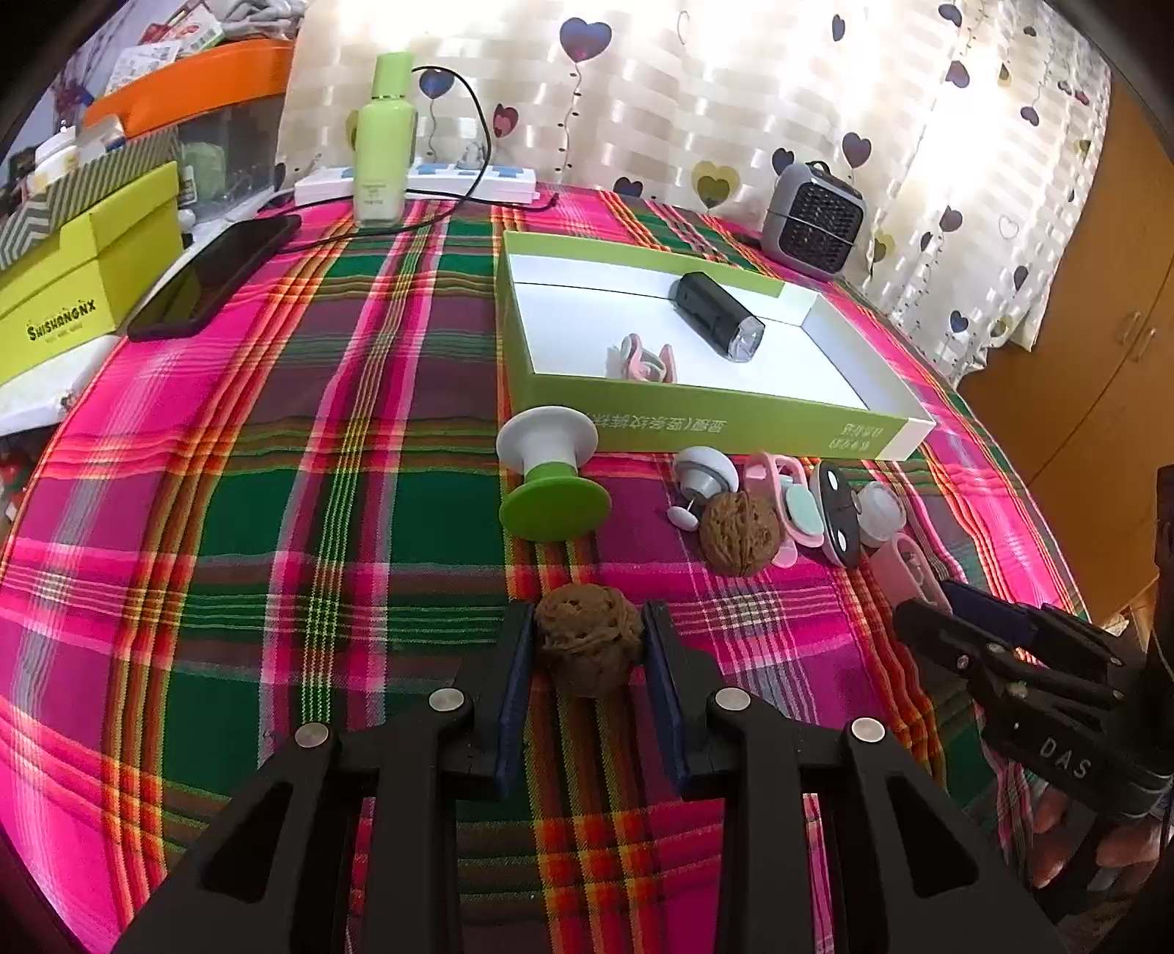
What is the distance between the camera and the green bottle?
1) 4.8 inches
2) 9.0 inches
2
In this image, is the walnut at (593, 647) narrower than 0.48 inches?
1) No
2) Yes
1
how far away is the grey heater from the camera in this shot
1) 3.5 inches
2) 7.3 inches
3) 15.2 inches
3
